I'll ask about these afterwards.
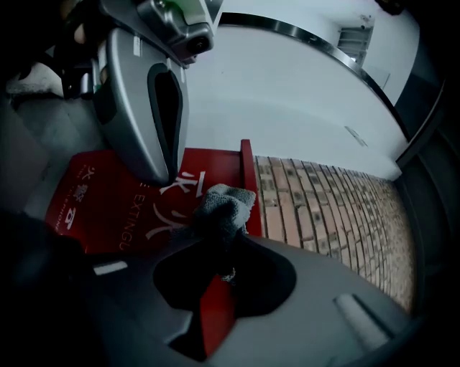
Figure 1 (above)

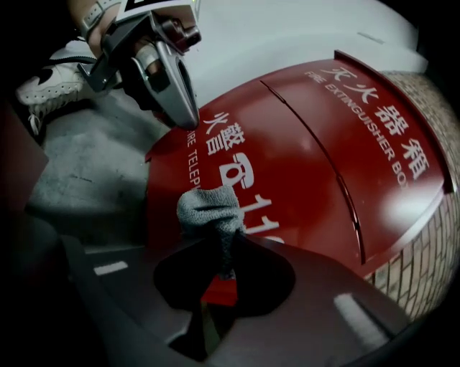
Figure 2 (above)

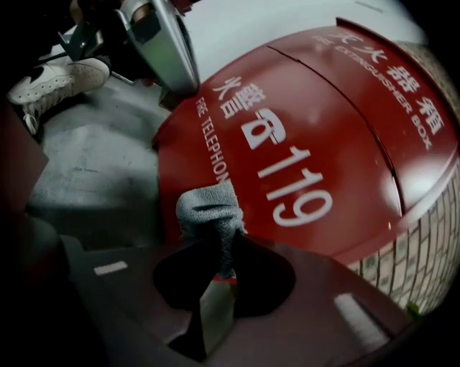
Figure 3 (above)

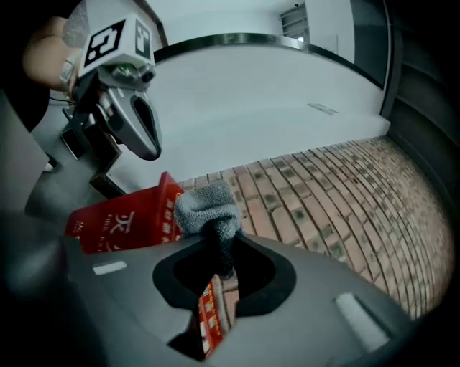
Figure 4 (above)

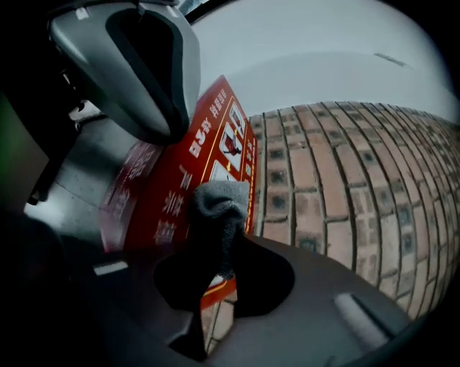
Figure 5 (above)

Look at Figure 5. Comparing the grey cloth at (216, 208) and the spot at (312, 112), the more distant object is the spot at (312, 112).
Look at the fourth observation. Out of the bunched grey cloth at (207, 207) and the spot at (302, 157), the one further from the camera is the spot at (302, 157).
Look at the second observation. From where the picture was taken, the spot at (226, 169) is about 135 mm away.
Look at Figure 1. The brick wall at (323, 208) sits 336 mm from the camera.
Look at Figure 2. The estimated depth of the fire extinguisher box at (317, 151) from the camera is 91 mm.
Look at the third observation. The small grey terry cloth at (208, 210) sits 104 mm from the camera.
